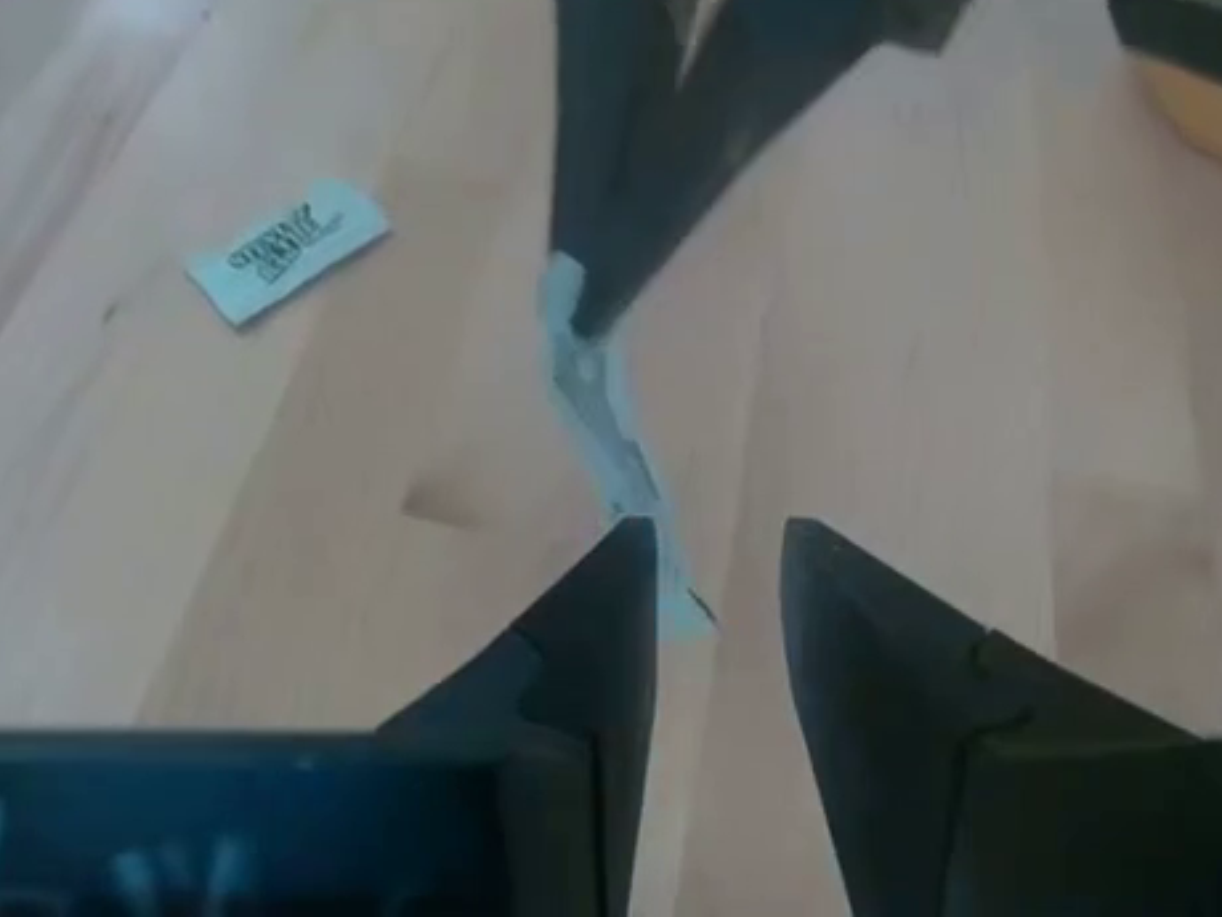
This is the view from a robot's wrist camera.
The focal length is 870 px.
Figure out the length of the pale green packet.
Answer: 6.1 cm
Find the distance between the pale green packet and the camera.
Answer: 28.4 cm
